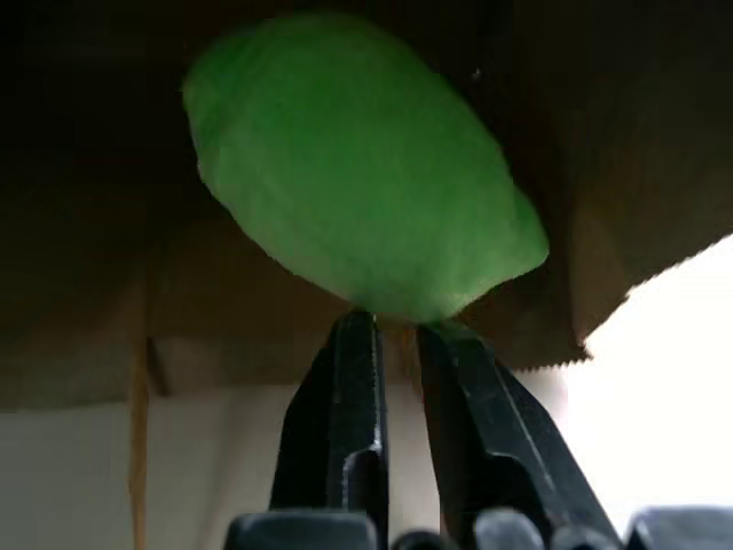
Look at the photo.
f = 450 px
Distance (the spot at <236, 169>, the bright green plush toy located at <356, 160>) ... 2.5 centimeters
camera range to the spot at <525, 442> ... 6.2 centimeters
